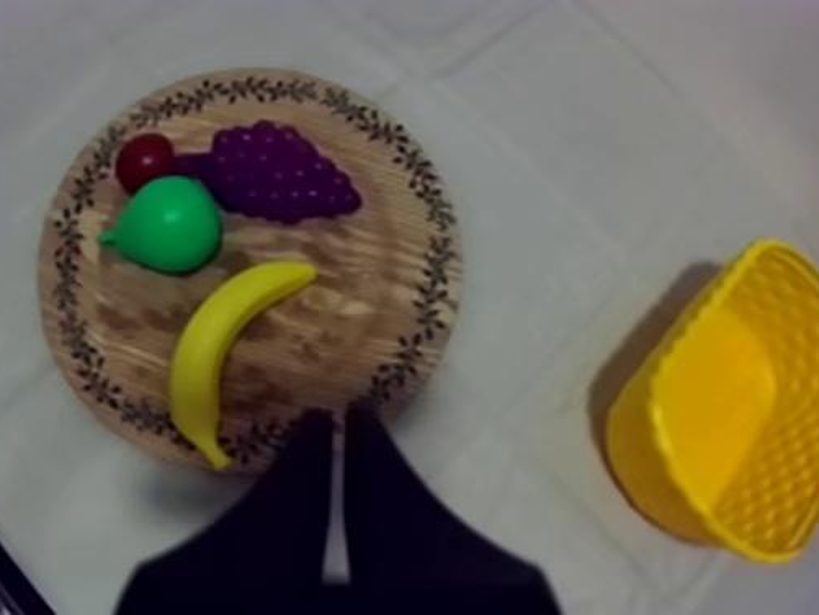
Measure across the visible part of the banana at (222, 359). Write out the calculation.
Actual size ≈ 12.4 cm
Edges: (186, 437), (268, 262)
Size in the image = √((268 - 186)² + (437 - 262)²) = 193 px
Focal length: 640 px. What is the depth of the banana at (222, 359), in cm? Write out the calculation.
Depth = focal length × actual size / size in the image = 640 × 12.4 / 193 = 41.1 cm
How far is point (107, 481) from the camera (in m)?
0.39
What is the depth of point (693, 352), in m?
0.47
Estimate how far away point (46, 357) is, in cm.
40.7
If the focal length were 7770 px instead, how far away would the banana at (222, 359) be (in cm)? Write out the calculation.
Depth = focal length × actual size / size in the image = 7770 × 12.4 / 193 = 499.2 cm
